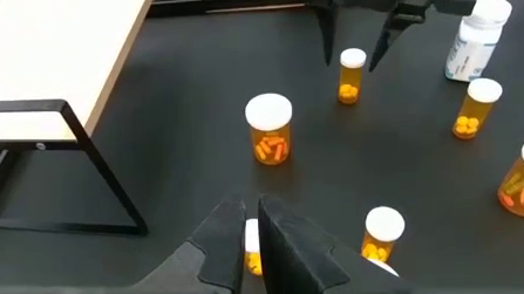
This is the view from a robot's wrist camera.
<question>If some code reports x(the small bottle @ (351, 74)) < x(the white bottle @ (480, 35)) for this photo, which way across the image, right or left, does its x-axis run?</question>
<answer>Right</answer>
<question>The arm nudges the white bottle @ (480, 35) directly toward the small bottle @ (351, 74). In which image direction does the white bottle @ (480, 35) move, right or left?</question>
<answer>Left</answer>
